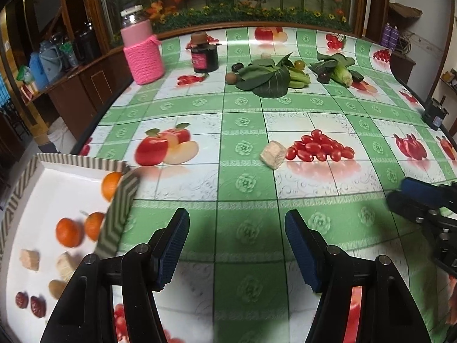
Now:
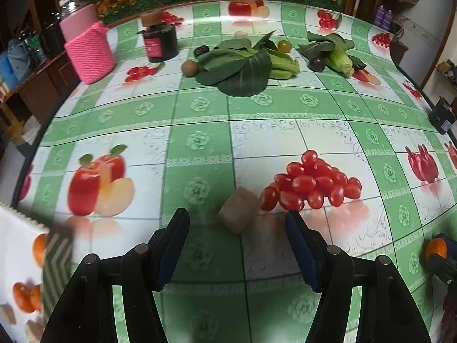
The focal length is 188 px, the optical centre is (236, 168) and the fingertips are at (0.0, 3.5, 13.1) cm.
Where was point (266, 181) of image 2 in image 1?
[289, 144]
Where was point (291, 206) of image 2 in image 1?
[305, 159]
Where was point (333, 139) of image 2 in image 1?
[333, 124]
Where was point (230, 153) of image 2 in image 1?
[264, 129]
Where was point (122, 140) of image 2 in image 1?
[184, 120]
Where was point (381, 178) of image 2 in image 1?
[371, 149]
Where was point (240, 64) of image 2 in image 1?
[268, 76]
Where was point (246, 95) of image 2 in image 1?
[273, 97]
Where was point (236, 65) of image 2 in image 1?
[265, 77]
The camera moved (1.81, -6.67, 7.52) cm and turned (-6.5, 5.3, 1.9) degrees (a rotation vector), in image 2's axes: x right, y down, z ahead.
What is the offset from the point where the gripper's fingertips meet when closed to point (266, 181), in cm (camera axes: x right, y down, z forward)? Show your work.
Match in image 1: (289, 144)
Lens distortion: small
Without the rotation = (289, 144) rotated by (6.5, -5.3, -1.9) degrees = (270, 121)
Parallax in y = 121 - 181 = -60 px
Pixels from centre = 121 - 168 = -47 px
Depth = (focal length * move down - pixels from centre * move ahead) / parallax = (188 * (-6.67) - (-47) * 7.52) / (-60) = (-1253.96 - (-353.44)) / (-60) = -900.52 / (-60) = 15.0 cm
Right of the camera = (x - centre x) * depth / focal length = (266 - 236) * 15.0 / 188 = 2.4 cm
Down from the camera = (y - centre y) * depth / focal length = (181 - 168) * 15.0 / 188 = 1.0 cm
Offset = (right, down, depth) - fingertips = (2.4, 1.0, 15.0) - (0.0, 3.5, 13.1) = (2.4, -2.5, 1.9) cm
Would closing now pinch that exact spot? no
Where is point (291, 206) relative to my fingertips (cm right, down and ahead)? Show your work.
Match in image 1: (305, 159)
Lens distortion: small
Without the rotation = (305, 159) rotated by (6.5, -5.3, -1.9) degrees = (286, 136)
Parallax in y = 136 - 206 = -70 px
Pixels from centre = 136 - 168 = -32 px
Depth = (focal length * move down - pixels from centre * move ahead) / parallax = (188 * (-6.67) - (-32) * 7.52) / (-70) = (-1253.96 - (-240.64)) / (-70) = -1013.32 / (-70) = 14.5 cm
Right of the camera ~ 4.4 cm
Down from the camera ~ 3.1 cm
Offset = (right, down, depth) - fingertips = (4.4, 3.1, 14.5) - (0.0, 3.5, 13.1) = (4.4, -0.4, 1.4) cm
Would closing now pinch that exact spot? maybe
